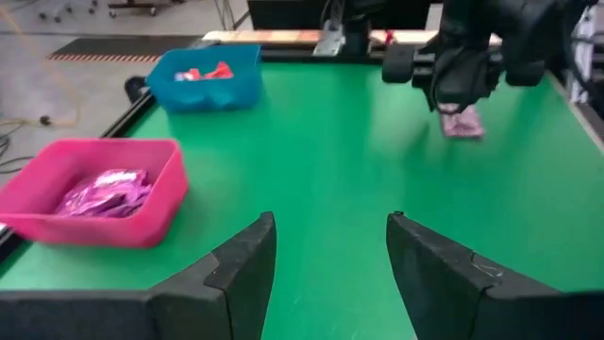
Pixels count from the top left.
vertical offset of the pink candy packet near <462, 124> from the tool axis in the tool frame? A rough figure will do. down by 3 centimetres
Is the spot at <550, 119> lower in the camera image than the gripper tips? no
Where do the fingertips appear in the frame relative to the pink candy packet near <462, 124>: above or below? below
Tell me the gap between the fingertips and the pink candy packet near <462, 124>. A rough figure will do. 42 centimetres
